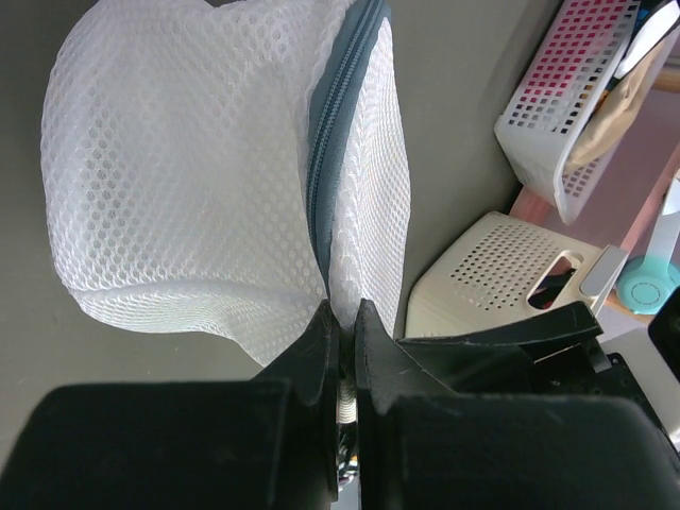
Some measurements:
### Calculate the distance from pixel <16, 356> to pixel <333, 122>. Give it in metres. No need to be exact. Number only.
0.21

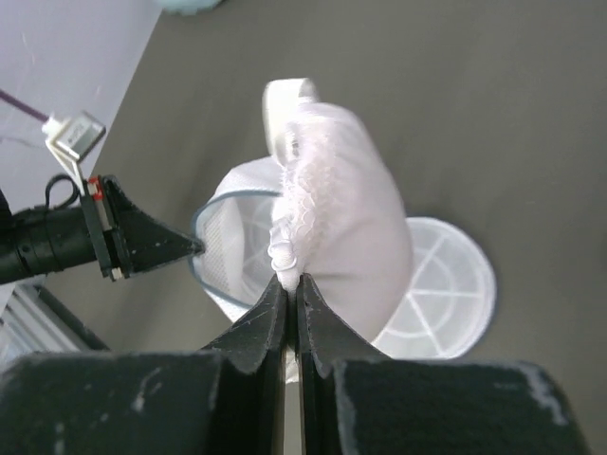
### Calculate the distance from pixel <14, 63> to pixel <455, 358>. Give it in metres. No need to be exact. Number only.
0.71

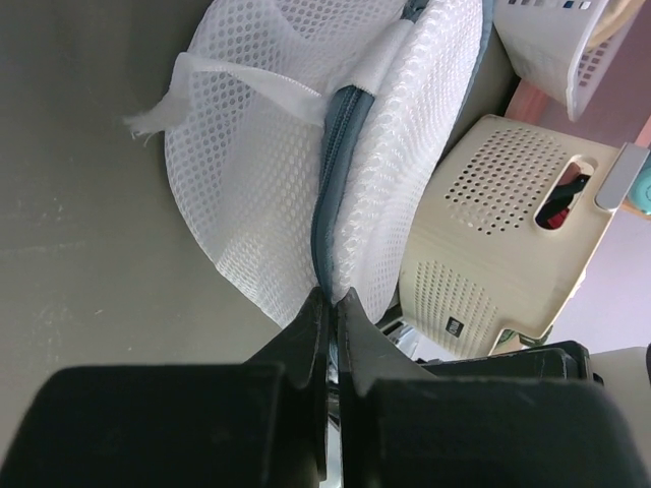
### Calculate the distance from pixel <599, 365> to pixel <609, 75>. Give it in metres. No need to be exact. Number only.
0.54

